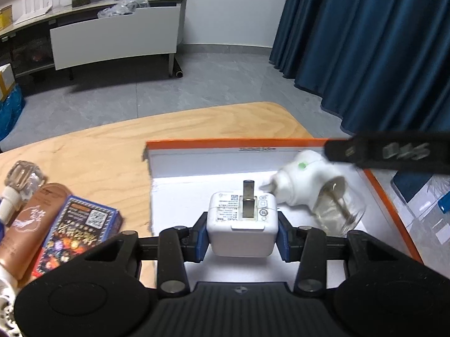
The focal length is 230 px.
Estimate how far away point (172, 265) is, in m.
0.072
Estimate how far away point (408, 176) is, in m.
0.793
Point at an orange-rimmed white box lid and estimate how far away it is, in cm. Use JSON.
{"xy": [189, 171], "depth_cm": 23.1}
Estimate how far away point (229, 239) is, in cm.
12.2
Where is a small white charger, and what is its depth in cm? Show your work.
Pixel: (242, 220)
Endpoints: (207, 218), (277, 218)
Apparent size = 277 − 207 = 70 px
True size ≈ 3.7 cm
Distance = focal length × true size / apparent size = 230 × 3.7 / 70 = 12.2 cm
